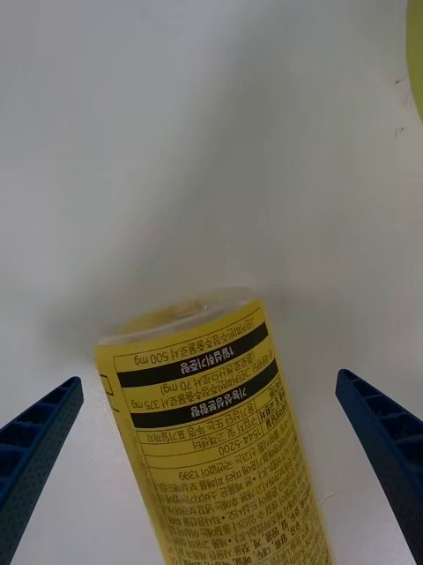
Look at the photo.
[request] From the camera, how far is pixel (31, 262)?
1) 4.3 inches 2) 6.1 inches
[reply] 2)
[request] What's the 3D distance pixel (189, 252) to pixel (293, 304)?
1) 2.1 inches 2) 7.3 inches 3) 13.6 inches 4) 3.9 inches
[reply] 1)
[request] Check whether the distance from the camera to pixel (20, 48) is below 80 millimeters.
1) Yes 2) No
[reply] 2)
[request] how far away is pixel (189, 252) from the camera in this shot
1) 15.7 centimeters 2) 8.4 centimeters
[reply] 1)
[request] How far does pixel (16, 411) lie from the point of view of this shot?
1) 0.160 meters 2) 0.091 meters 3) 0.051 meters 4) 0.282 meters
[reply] 1)
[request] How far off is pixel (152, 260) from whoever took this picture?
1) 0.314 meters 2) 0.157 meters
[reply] 2)
